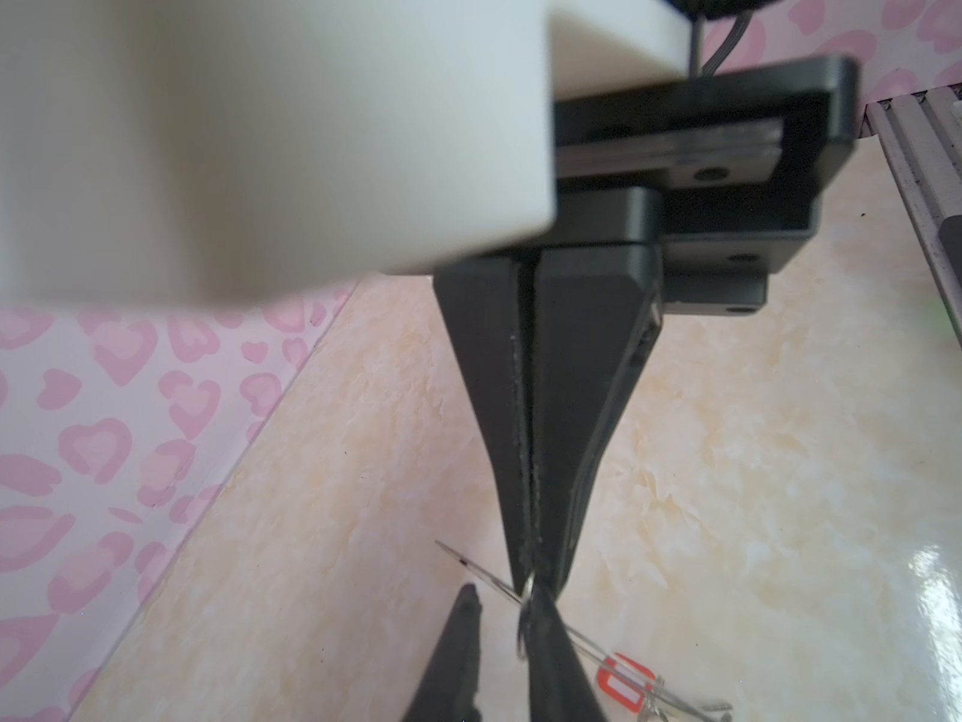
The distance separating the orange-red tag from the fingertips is 22.6 centimetres.
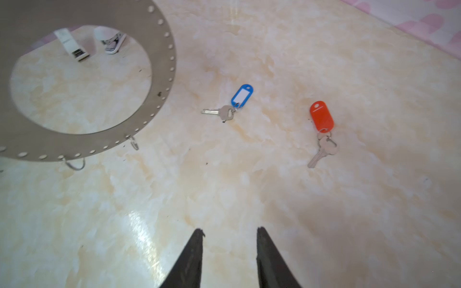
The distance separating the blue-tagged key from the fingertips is 21.5 centimetres.
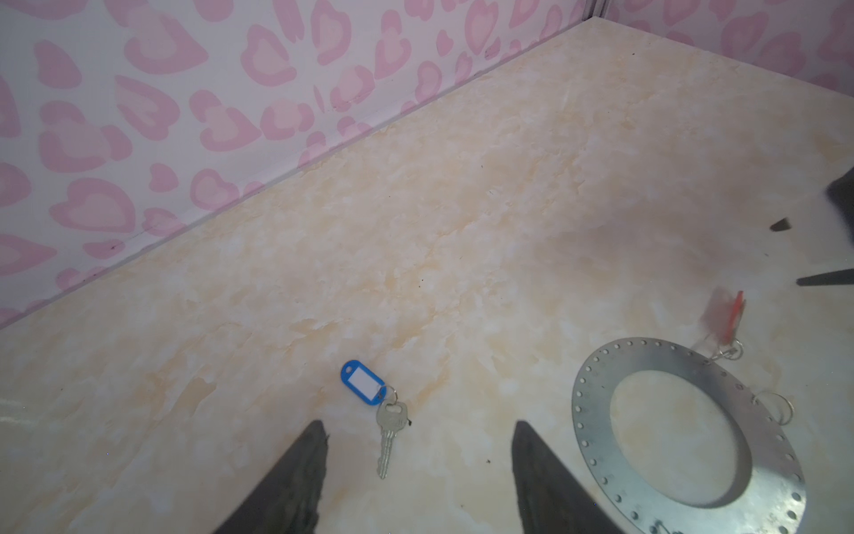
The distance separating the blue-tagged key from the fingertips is 18.8 centimetres.
